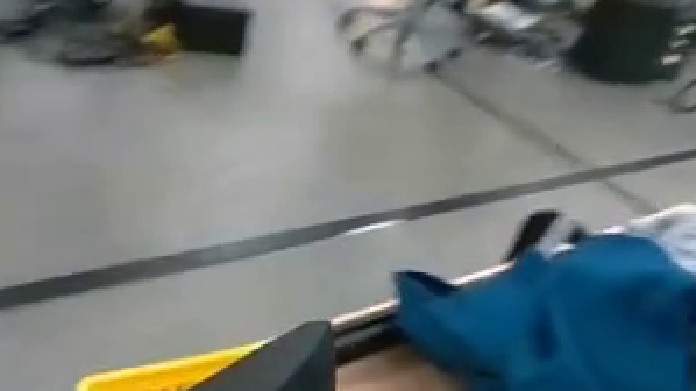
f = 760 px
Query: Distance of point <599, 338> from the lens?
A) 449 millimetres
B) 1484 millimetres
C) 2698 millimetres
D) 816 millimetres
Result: A)
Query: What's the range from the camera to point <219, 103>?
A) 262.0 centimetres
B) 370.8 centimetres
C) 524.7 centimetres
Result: A)
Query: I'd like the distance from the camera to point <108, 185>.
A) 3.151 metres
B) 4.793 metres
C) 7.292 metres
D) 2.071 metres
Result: D)
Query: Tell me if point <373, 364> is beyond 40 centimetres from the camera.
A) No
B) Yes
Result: B)
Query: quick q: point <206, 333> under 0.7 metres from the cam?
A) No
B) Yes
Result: A)
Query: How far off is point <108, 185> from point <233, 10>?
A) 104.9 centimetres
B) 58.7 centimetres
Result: A)
